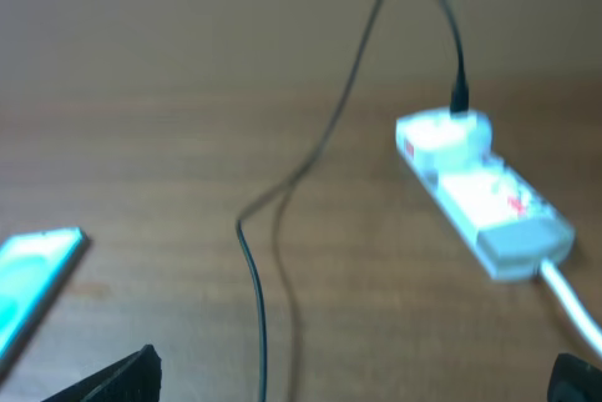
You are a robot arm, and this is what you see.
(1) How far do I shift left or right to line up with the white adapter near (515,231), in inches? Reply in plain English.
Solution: Measured sideways from the fingers, the position of the white adapter near (515,231) is 4.2 in right.
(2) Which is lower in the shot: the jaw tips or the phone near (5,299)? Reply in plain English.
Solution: The jaw tips are lower in the shot.
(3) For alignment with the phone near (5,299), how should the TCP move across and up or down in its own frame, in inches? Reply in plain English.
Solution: To center the phone near (5,299) on the tool axis, the gripper moves 10.0 in left and 3.9 in down.
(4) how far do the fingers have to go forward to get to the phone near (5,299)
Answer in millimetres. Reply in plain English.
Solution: The approach-axis offset between the TCP and the phone near (5,299) is 167 mm.
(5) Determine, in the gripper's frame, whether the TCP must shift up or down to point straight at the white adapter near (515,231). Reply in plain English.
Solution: In the gripper's frame, the vertical direction toward the white adapter near (515,231) is down.
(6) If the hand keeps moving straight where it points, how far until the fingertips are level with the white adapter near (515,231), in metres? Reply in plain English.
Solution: The axial distance from the jaws to the white adapter near (515,231) is 0.176 m.
